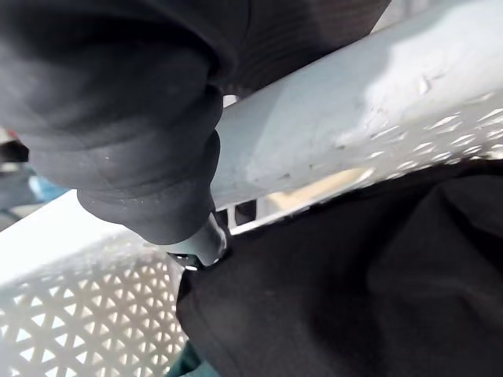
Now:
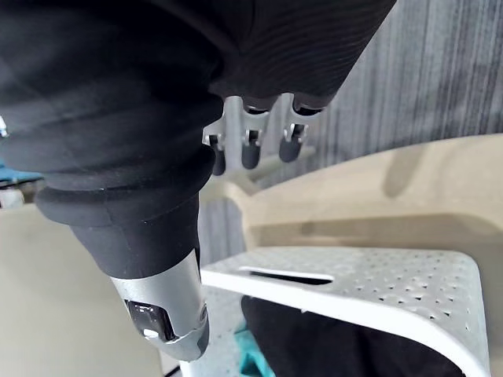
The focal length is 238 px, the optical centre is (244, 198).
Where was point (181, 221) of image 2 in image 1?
on the gripper
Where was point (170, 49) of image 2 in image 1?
on the gripper
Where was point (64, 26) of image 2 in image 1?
on the gripper
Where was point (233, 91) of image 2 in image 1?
on the gripper
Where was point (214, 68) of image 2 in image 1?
on the gripper
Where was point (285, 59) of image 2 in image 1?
on the gripper
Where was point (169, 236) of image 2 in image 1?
on the gripper
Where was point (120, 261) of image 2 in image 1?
on the gripper
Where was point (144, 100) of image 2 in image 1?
on the gripper
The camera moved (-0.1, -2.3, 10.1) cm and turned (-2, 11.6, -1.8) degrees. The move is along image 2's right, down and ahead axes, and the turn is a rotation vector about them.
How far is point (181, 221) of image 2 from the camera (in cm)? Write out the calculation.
Same point in image 1: it moves with the camera, so can't triangulate
Depth by eye ≈ 7.1 cm
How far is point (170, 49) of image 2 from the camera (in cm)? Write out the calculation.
Same point in image 1: it moves with the camera, so can't triangulate
Depth by eye ≈ 4.7 cm
